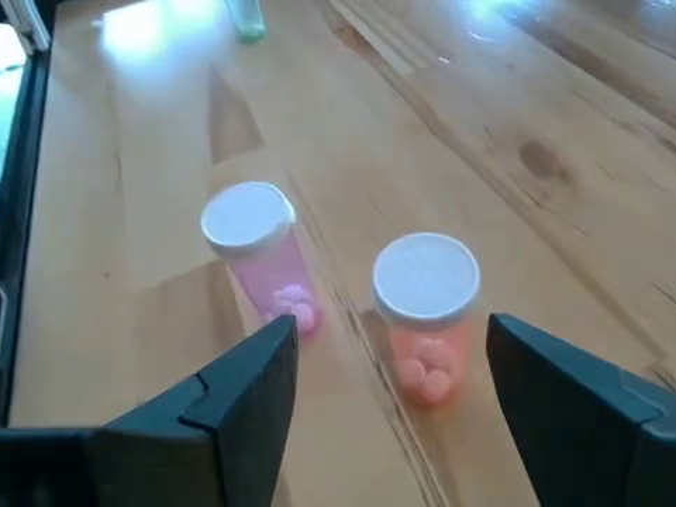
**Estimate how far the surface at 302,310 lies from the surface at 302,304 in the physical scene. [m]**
0.002 m.

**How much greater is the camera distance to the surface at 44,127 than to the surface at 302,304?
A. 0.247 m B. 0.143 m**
B. 0.143 m

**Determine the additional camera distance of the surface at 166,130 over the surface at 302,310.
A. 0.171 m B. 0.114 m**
B. 0.114 m

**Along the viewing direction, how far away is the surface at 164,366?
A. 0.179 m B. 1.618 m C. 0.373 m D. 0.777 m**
A. 0.179 m

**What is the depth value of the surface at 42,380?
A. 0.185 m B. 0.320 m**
A. 0.185 m

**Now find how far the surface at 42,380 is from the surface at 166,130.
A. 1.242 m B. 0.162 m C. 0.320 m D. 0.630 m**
B. 0.162 m

